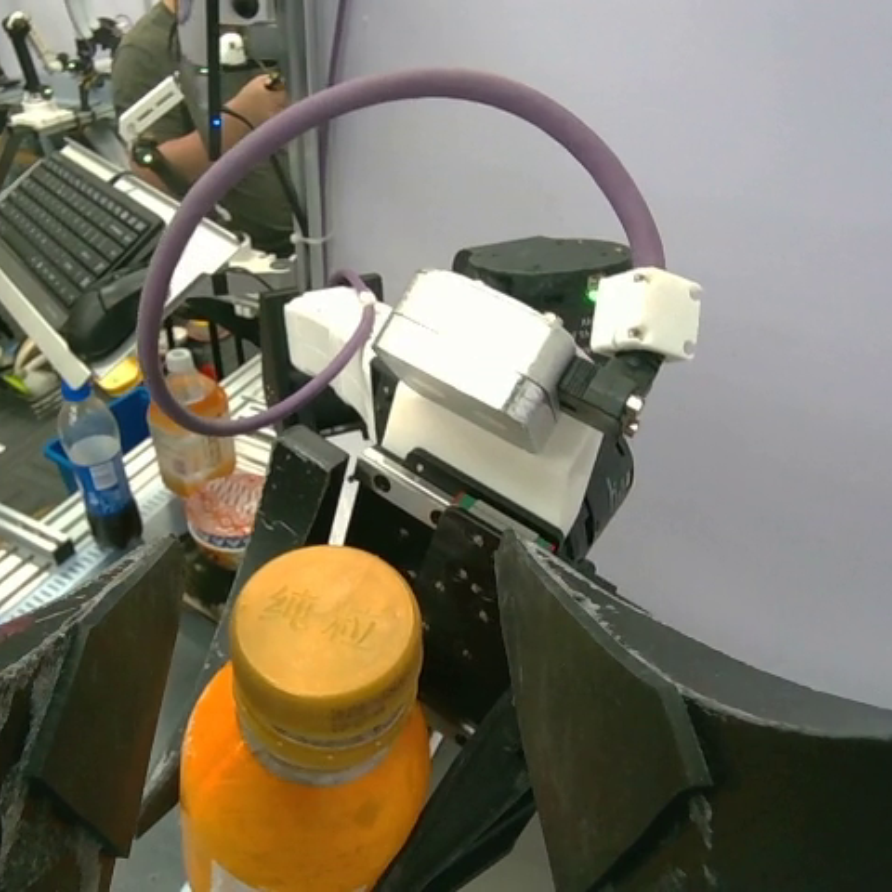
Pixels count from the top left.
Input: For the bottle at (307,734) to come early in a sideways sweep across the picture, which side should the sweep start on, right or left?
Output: Left.
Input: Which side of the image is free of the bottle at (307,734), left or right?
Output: Right.
